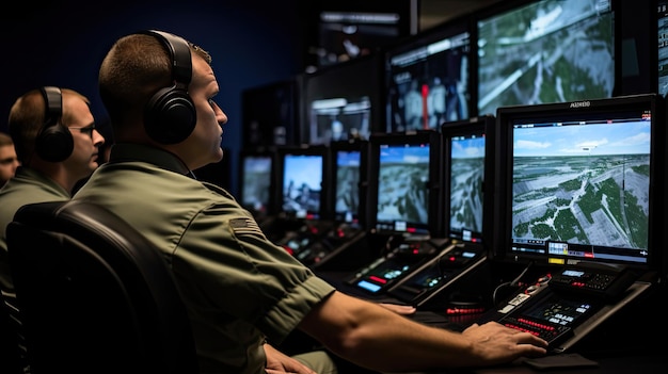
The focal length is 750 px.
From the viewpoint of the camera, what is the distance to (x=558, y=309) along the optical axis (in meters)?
1.79

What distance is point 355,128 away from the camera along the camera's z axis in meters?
4.34

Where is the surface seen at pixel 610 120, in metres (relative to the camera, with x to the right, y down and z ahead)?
(0.70, -0.17, 1.91)

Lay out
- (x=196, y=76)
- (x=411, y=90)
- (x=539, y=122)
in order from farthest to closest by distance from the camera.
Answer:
1. (x=411, y=90)
2. (x=539, y=122)
3. (x=196, y=76)

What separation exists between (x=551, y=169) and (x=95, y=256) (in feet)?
4.36

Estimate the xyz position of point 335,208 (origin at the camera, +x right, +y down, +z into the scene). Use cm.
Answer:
(1, 11, 377)

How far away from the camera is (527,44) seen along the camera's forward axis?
2969mm

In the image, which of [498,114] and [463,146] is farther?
[463,146]

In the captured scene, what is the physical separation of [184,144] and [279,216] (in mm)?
2705

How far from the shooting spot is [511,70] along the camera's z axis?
3.06 m

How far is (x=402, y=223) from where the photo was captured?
3.07 metres

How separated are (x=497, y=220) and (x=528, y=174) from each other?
0.54ft

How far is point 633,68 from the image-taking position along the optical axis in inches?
91.9

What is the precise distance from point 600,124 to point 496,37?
1.26 m

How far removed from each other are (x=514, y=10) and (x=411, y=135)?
64 centimetres

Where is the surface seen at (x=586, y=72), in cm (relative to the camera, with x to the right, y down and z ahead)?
(88, -40, 262)

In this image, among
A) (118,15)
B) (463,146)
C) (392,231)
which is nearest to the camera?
(463,146)

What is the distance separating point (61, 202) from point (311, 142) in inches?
147

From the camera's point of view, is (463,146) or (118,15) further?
(118,15)

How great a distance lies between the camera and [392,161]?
3139 millimetres

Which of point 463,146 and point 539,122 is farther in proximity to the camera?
point 463,146

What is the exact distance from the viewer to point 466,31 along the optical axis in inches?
129

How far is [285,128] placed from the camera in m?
5.41
